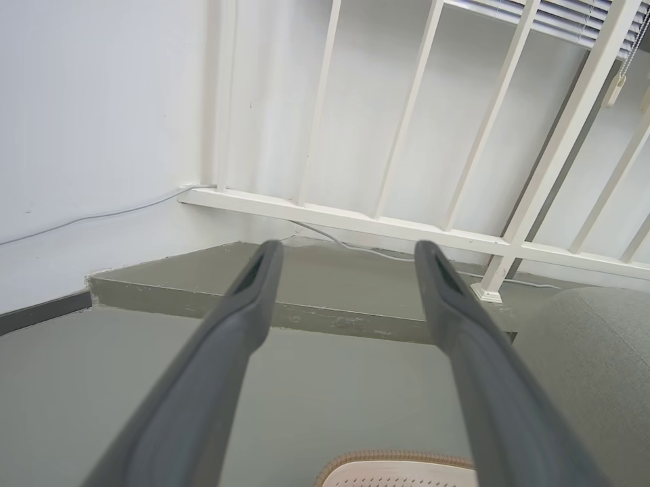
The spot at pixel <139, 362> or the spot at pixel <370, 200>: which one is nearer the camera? The spot at pixel <139, 362>
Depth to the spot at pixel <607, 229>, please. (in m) 0.974 meters
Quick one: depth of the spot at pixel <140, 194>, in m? 0.704 meters
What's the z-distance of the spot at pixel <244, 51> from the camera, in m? 0.697 meters
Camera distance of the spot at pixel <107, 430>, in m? 0.539 meters
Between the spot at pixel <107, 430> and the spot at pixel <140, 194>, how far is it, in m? 0.441 meters
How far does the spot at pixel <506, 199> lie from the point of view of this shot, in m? 1.078 meters
